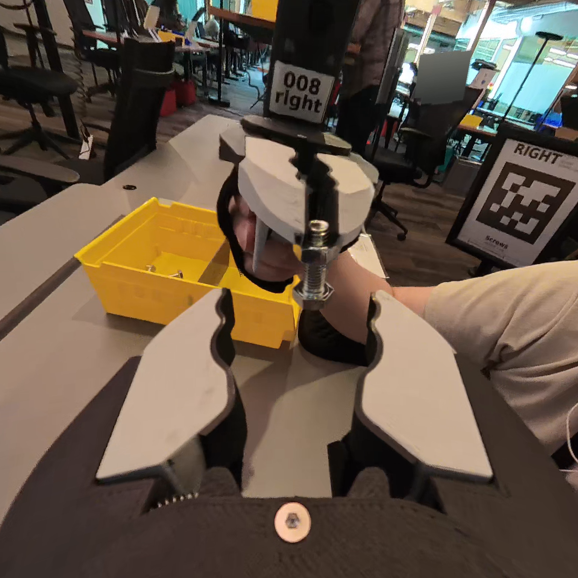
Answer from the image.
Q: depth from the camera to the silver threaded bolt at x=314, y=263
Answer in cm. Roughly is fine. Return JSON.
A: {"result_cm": 12}
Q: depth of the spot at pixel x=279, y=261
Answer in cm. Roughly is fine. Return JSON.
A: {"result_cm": 22}
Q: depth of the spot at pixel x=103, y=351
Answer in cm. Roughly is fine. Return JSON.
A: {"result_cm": 41}
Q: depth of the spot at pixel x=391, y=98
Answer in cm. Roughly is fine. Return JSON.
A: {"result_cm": 180}
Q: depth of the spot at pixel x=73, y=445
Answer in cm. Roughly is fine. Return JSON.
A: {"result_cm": 7}
